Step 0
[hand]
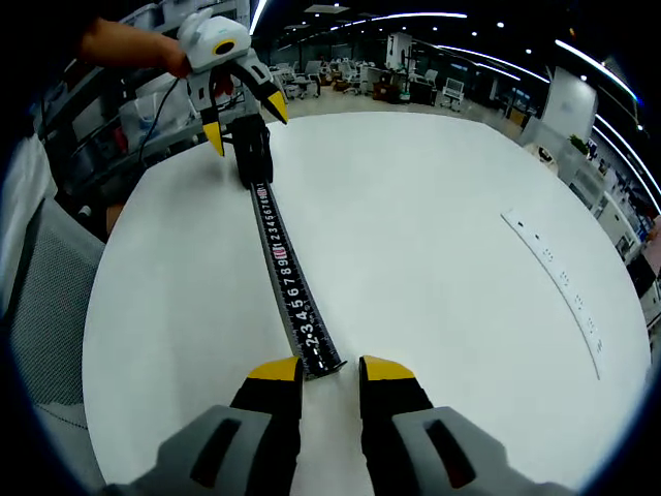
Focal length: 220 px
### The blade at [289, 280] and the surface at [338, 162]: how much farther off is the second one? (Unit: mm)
136 millimeters more distance.

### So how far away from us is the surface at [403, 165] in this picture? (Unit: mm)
Approximately 301 millimeters.

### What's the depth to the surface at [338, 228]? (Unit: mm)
Approximately 214 millimeters.

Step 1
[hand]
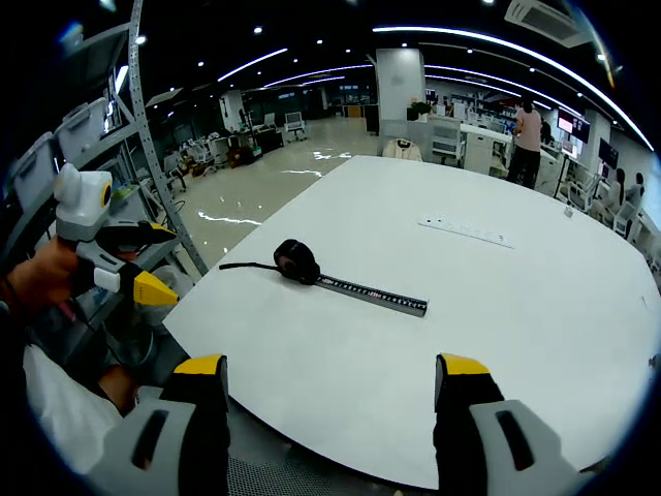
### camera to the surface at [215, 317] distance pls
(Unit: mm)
About 403 millimeters.

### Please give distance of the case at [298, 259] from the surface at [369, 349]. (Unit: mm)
roughly 210 millimeters

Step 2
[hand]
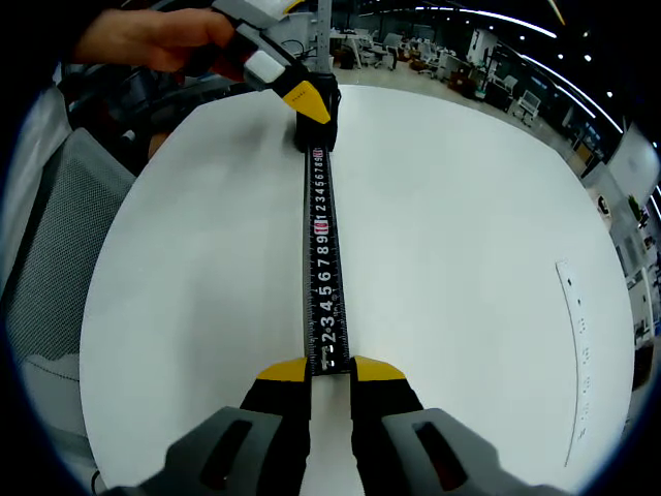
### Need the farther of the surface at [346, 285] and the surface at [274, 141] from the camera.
The surface at [274, 141] is further away.

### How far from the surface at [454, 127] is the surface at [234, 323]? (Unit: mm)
I'd say 432 millimeters.

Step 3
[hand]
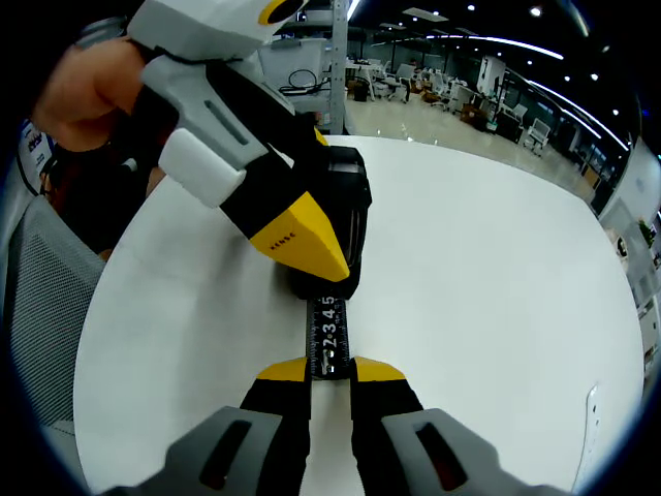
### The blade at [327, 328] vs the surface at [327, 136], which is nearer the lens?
The blade at [327, 328].

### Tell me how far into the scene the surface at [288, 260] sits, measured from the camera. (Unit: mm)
Close to 95 millimeters.

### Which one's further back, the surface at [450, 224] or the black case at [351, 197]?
The surface at [450, 224], it's more distant.

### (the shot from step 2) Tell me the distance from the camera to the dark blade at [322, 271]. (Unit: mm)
Maybe 139 millimeters.

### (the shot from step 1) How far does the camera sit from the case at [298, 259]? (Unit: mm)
The camera is 417 millimeters from the case at [298, 259].

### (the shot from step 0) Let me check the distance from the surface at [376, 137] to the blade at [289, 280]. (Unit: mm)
Close to 336 millimeters.

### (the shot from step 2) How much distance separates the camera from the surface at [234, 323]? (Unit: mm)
Its depth is about 137 millimeters.

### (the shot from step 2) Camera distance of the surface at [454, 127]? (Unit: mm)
303 millimeters.

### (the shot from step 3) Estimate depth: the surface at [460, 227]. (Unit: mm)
206 millimeters or so.

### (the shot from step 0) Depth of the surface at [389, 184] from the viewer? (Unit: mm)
Around 266 millimeters.

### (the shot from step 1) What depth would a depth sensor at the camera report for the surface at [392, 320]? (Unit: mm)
Its depth is about 365 millimeters.

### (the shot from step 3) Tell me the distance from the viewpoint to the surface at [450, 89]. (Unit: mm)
3160 millimeters or so.

